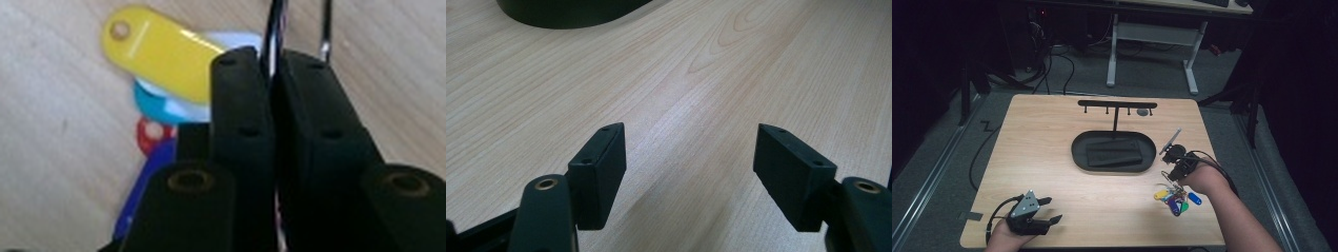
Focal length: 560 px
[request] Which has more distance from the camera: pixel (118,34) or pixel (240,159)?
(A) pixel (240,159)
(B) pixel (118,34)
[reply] B
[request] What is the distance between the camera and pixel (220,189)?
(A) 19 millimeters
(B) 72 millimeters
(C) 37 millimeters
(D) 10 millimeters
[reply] B
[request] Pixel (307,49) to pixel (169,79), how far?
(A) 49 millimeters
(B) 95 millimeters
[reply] A
